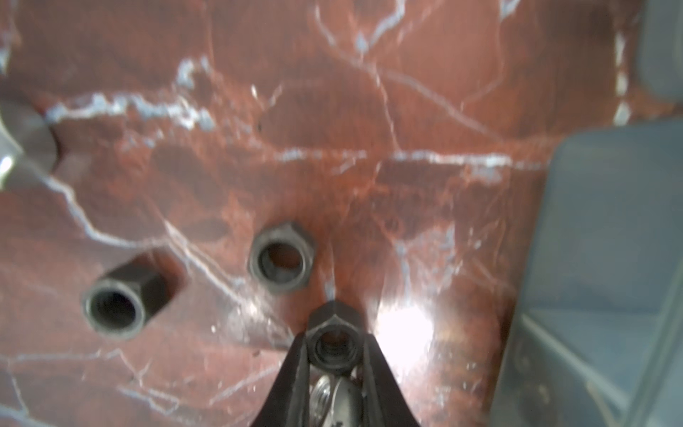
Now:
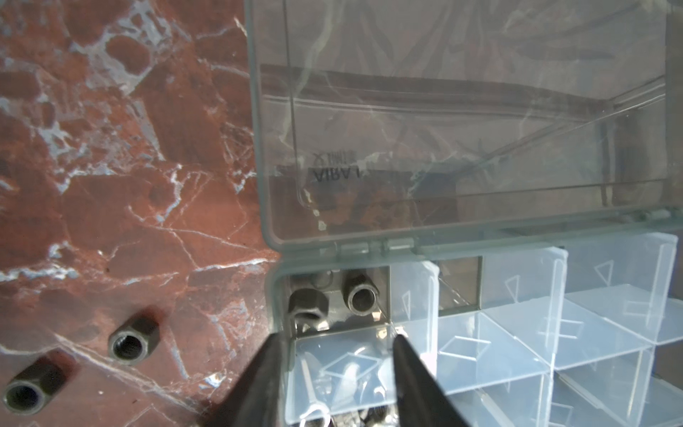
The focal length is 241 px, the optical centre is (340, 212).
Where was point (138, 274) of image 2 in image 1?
[305, 144]
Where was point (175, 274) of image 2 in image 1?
[360, 156]
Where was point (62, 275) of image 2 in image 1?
[190, 122]
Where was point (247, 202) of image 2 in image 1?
[512, 41]
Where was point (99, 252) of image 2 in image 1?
[253, 90]
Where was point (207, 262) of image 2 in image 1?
[416, 145]
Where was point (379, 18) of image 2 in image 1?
out of view
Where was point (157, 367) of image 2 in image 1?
[298, 307]
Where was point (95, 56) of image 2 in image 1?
out of view
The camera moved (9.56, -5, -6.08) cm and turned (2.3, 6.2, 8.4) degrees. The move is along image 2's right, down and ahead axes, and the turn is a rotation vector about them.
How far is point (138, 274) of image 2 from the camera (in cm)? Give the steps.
Same point in image 1: (305, 144)
Lens distortion: small
Without the rotation = (305, 144) rotated by (-2.3, -6.2, -8.4) degrees = (269, 161)
Parallax in x = 269 − 138 = 131 px
Pixels from centre = 269 − 340 = -71 px
Depth = (focal length × move right − pixels from centre × move ahead) / parallax = (241 × 9.56 − (-71) × (-6.08)) / 131 = (2303.96 − 431.68) / 131 = 1872.28 / 131 = 14.3 cm
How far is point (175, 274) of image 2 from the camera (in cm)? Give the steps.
Same point in image 1: (360, 156)
Lens distortion: small
Without the rotation = (360, 156) rotated by (-2.3, -6.2, -8.4) degrees = (326, 166)
Parallax in x = 326 − 175 = 151 px
Pixels from centre = 326 − 340 = -14 px
Depth = (focal length × move right − pixels from centre × move ahead) / parallax = (241 × 9.56 − (-14) × (-6.08)) / 151 = (2303.96 − 85.12) / 151 = 2218.84 / 151 = 14.7 cm
